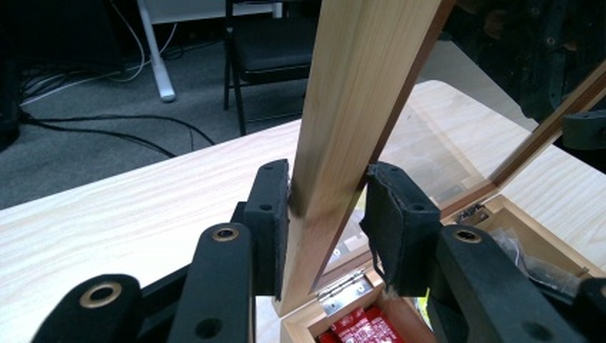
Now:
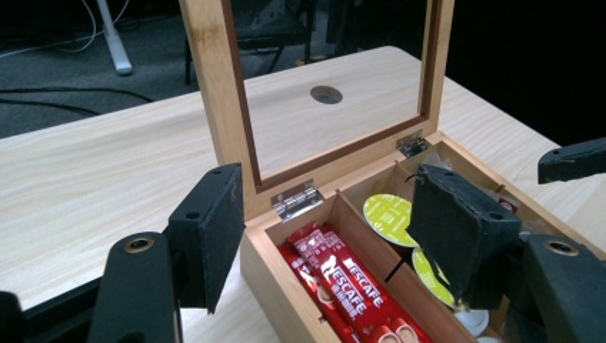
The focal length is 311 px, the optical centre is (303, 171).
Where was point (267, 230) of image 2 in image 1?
[310, 327]
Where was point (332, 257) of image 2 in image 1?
out of view
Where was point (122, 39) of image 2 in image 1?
[166, 67]
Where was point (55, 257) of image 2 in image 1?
hidden
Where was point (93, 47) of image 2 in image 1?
[141, 76]
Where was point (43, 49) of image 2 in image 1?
[98, 79]
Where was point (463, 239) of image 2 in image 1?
on the gripper
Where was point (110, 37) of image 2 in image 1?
[156, 66]
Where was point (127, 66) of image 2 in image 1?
[171, 93]
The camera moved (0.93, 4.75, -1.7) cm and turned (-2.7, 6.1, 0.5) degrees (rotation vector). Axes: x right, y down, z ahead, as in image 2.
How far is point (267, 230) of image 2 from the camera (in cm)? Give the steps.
In image 1: (310, 327)
Lens distortion: small
Without the rotation = (310, 327) rotated by (2.7, -6.1, -0.5) degrees = (278, 310)
Shift in y = 310 - 230 = 80 px
Pixels from centre = 310 - 171 = 139 px
Depth = (focal length * move down - pixels from centre * move ahead) / shift = (311 * 4.75 - 139 * (-1.7)) / 80 = (1477.25 - (-236.3)) / 80 = 1713.55 / 80 = 21.4 cm
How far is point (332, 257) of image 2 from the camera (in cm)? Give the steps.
In image 1: out of view, so can't triangulate
Depth by eye ≈ 22.4 cm
